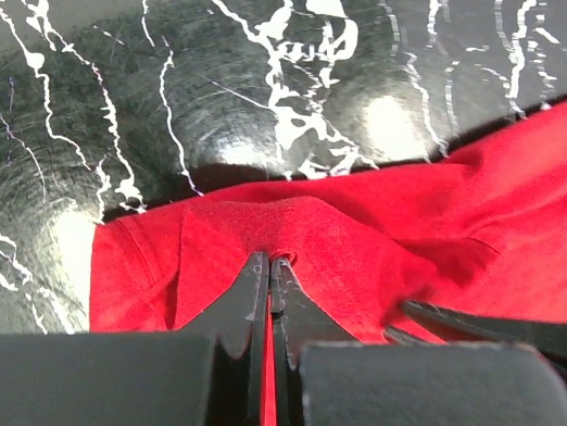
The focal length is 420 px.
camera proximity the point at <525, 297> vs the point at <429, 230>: point at <429, 230>
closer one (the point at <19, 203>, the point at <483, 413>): point at <483, 413>
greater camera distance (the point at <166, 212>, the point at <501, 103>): point at <501, 103>
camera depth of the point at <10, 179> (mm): 190
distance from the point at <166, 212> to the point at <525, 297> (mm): 256
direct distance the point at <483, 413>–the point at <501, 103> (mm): 272
